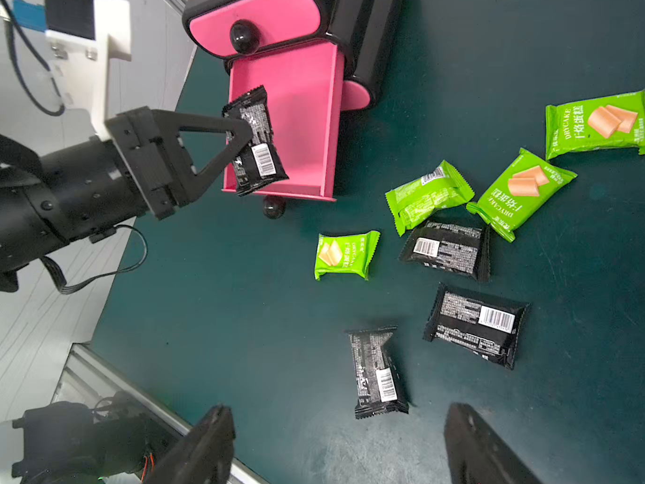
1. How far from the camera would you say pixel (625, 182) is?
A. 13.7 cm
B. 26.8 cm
B
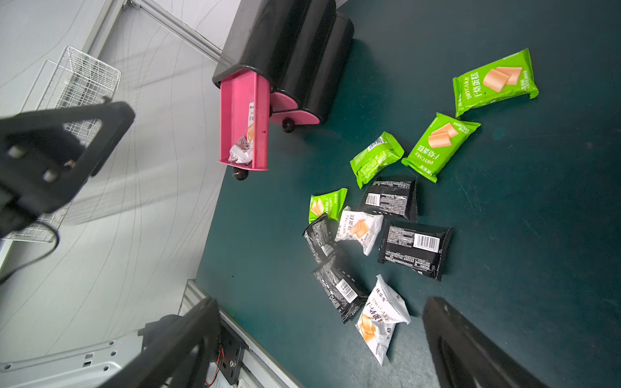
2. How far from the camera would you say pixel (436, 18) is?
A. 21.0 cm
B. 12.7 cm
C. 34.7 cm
C
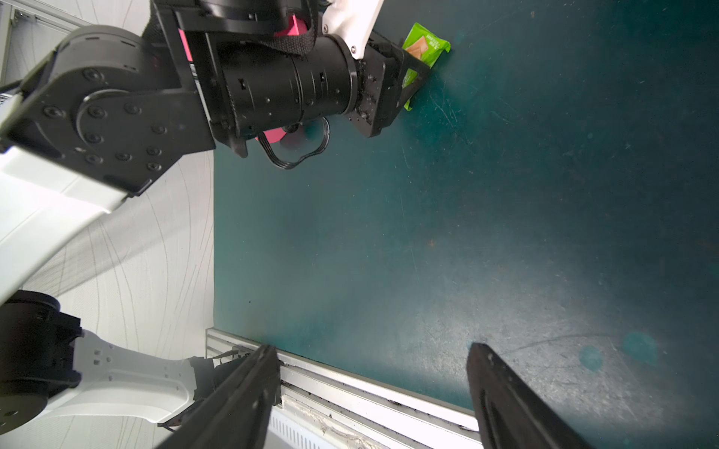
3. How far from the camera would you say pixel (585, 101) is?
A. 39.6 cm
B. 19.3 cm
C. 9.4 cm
B
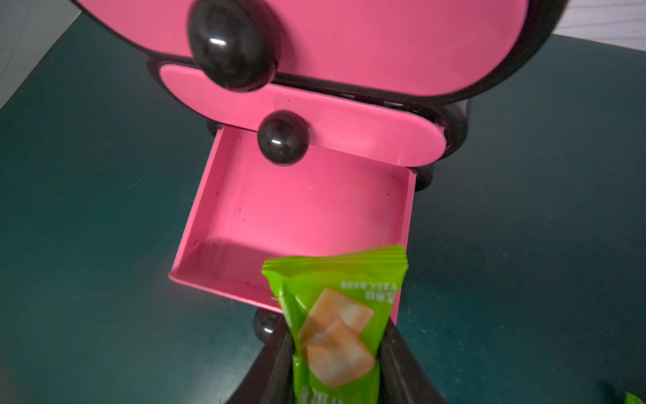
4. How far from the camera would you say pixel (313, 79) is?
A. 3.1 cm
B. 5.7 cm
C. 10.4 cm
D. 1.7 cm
C
